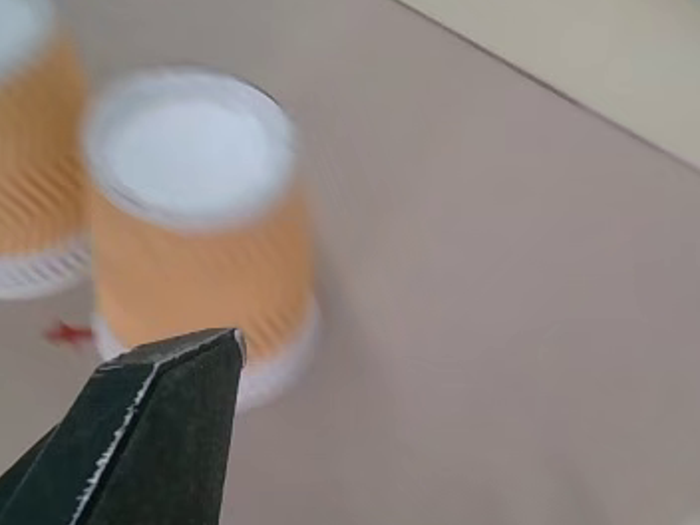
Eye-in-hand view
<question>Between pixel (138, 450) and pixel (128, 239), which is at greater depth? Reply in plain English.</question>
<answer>I'd go with pixel (128, 239).</answer>
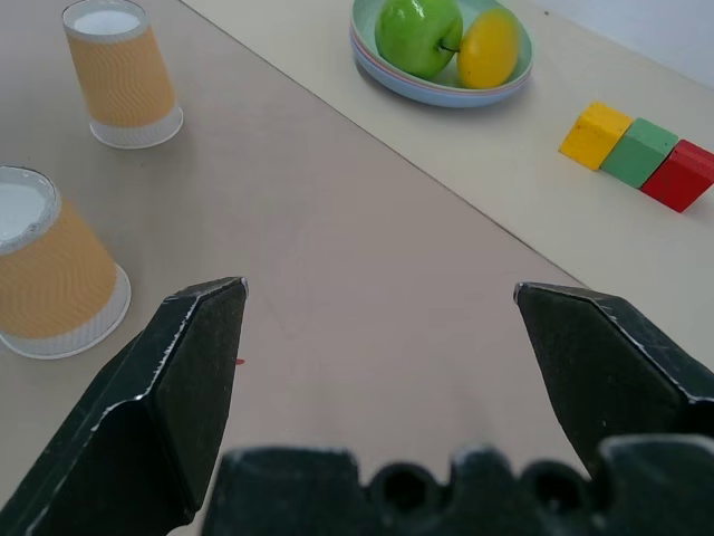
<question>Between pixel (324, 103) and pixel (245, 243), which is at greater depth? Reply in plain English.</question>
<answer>I'd go with pixel (324, 103).</answer>
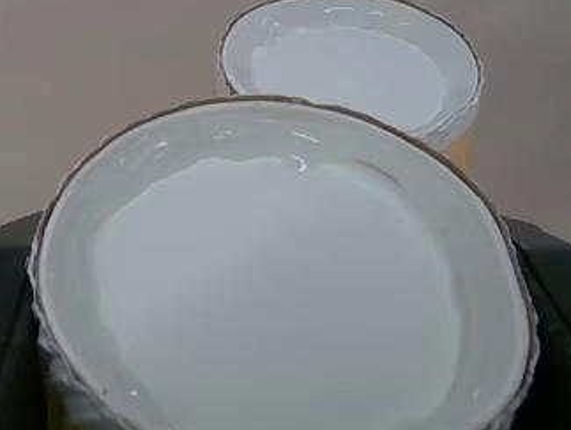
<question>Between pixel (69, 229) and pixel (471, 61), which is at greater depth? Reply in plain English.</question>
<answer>I'd go with pixel (471, 61).</answer>
